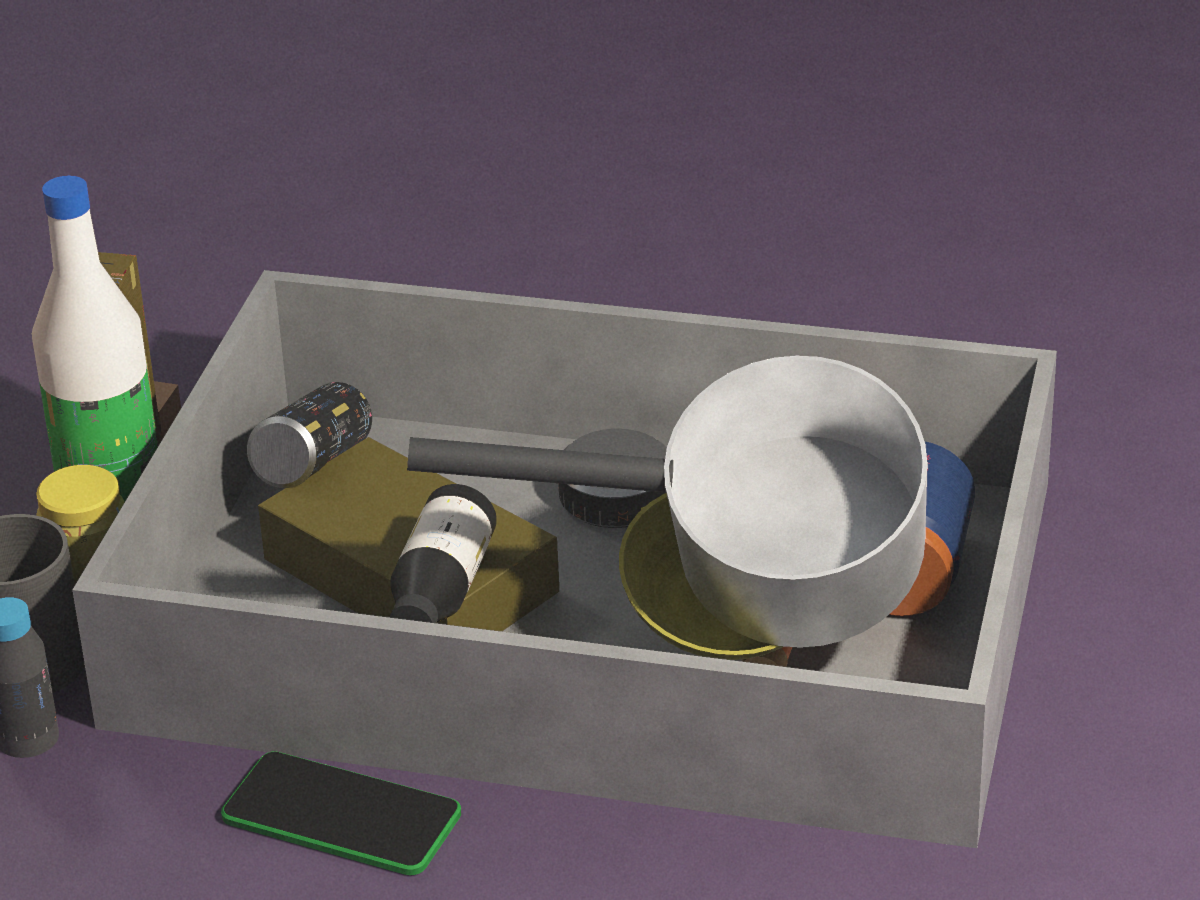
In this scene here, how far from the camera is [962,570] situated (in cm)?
218.6

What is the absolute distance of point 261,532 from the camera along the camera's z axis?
2206 mm

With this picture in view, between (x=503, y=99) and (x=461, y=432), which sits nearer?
(x=461, y=432)

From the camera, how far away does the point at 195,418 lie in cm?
217.1

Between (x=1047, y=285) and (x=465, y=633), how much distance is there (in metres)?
0.744

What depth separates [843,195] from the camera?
2620 mm

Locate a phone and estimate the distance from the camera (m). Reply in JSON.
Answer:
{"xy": [342, 813], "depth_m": 1.988}

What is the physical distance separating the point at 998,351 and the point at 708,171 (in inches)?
20.64

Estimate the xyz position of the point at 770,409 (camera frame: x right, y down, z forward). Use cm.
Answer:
(11.5, -2.7, 206.4)

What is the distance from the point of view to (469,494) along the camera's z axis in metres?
2.109

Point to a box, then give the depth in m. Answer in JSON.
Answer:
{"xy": [373, 527], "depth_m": 2.165}

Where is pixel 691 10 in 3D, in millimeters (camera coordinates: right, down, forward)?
(87, -418, 2905)

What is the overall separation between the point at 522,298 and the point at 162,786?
48.0cm

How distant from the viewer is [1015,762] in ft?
6.632

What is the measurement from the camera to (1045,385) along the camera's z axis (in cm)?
216.6

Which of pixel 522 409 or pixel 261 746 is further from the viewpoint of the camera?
pixel 522 409

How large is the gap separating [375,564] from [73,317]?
10.59 inches

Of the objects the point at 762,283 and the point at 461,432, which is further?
the point at 762,283

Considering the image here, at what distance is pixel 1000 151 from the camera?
2.672 meters
